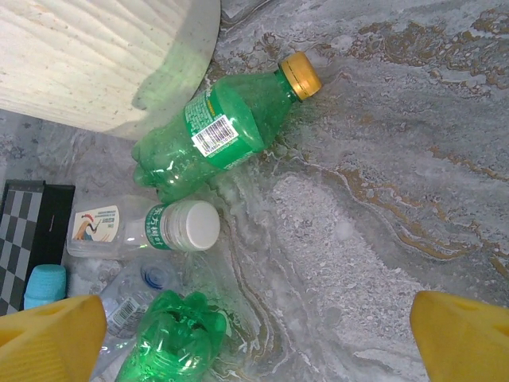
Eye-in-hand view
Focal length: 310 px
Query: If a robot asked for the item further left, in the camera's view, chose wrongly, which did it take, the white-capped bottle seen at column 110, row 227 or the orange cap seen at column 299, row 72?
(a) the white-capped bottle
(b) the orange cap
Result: b
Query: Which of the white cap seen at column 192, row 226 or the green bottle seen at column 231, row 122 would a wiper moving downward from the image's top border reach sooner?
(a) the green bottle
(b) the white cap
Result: a
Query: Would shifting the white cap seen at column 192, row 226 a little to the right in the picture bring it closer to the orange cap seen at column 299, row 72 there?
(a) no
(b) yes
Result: b
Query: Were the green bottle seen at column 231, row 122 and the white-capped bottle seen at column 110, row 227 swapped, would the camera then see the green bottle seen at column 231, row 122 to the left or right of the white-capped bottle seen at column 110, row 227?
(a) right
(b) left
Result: b
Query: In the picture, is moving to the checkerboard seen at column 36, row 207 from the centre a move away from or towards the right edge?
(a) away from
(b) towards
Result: a
